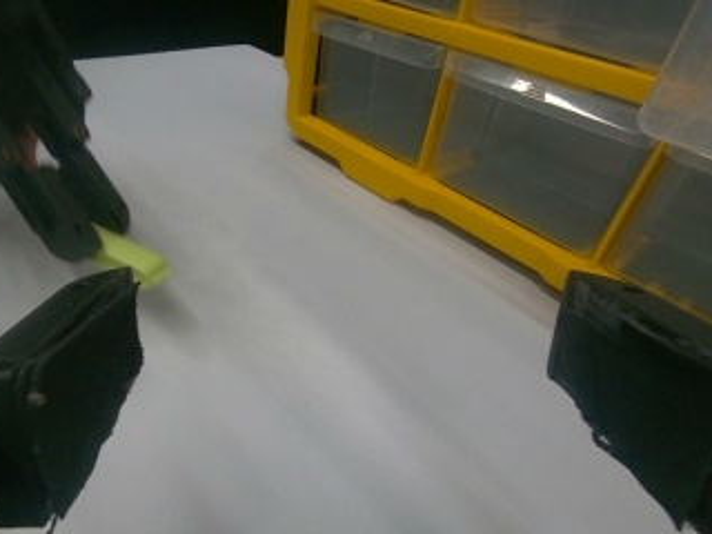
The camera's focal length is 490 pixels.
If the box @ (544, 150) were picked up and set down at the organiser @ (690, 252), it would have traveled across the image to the right.
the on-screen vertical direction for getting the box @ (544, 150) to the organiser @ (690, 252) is down
